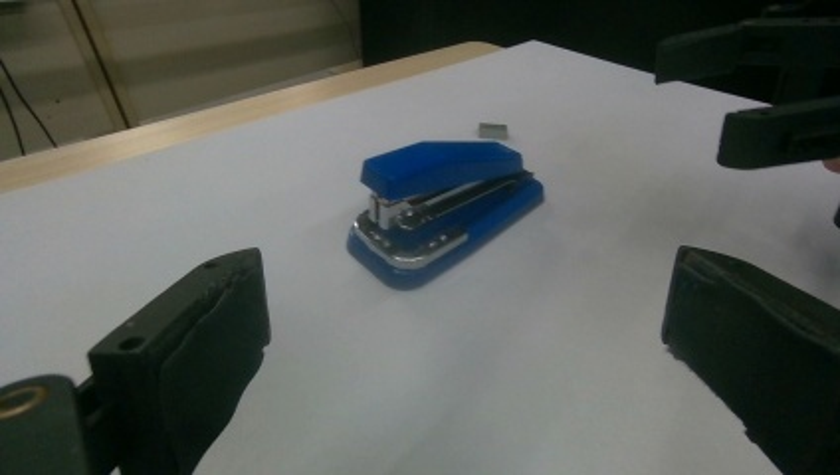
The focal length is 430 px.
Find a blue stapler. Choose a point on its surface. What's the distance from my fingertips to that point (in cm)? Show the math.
Where the fingertips would meet: at (457, 266), depth ≈ 11.4 cm
Blue stapler: at (452, 189), depth ≈ 24.0 cm
Forward = object depth − fingertip depth = 24.0 − 11.4 = 12.6 cm
Right of the fingertips ≈ 0.8 cm
Down from the fingertips ≈ -3.5 cm
Total distance = √(forward² + right² + down²) = √(12.6² + 0.8² + (-3.5)²) = 13.1 cm
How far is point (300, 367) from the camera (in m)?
0.187
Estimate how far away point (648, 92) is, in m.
0.461
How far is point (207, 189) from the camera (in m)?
0.287
